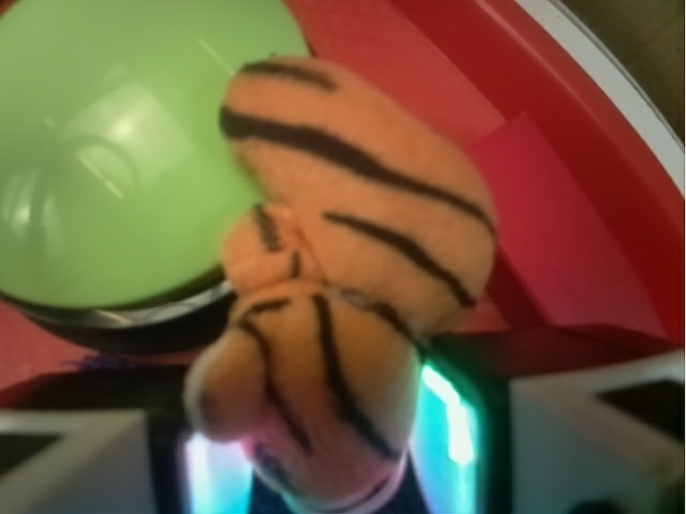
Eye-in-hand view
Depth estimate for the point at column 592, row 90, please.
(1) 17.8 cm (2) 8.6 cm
2
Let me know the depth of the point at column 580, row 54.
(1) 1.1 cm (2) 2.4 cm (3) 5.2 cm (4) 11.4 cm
4
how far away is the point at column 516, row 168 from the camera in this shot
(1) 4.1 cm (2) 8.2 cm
2
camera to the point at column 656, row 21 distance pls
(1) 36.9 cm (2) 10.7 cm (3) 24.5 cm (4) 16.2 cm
2
